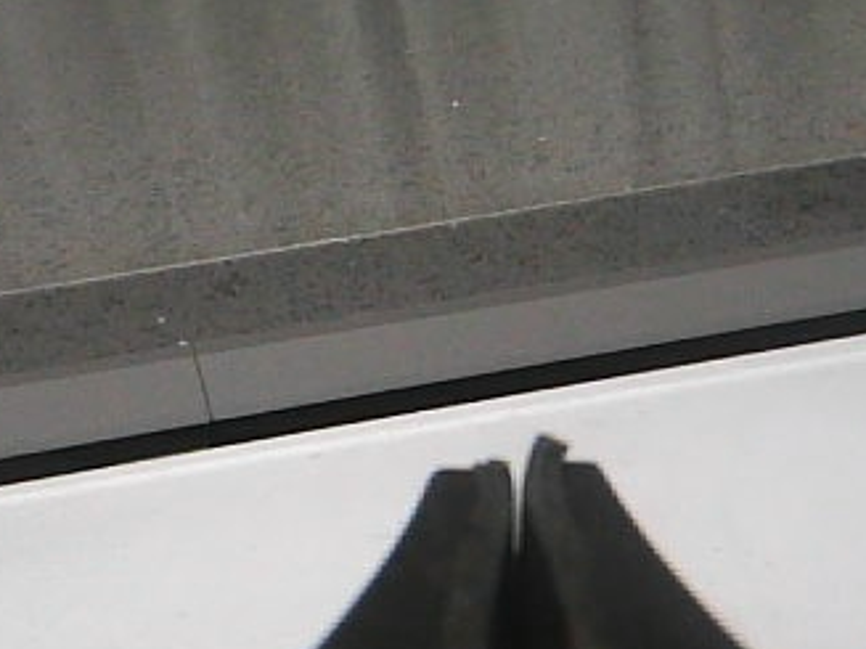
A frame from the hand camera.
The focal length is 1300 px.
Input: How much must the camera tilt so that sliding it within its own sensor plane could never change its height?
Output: 61 deg
